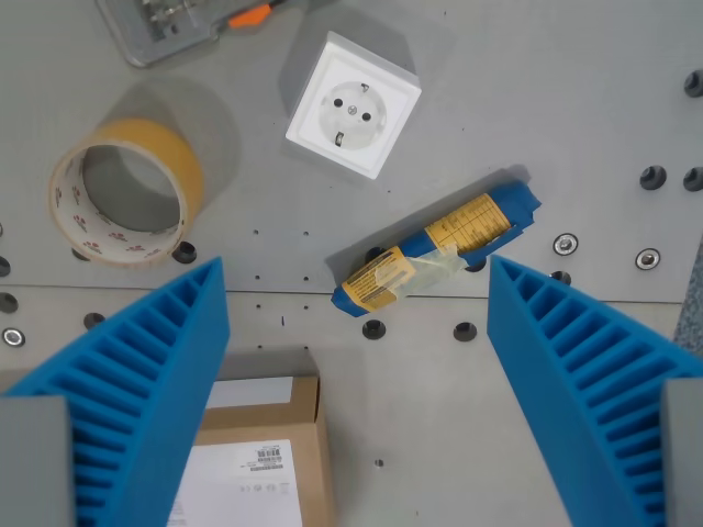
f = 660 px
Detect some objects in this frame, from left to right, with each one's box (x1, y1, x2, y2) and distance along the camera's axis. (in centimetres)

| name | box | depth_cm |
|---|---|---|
| yellow tape roll | [49, 119, 204, 267] | 43.9 |
| gray plastic case | [96, 0, 250, 68] | 39.9 |
| cardboard box | [168, 377, 336, 527] | 48.4 |
| white power socket | [286, 32, 422, 179] | 40.1 |
| blue yellow tube package | [332, 182, 540, 317] | 44.1 |

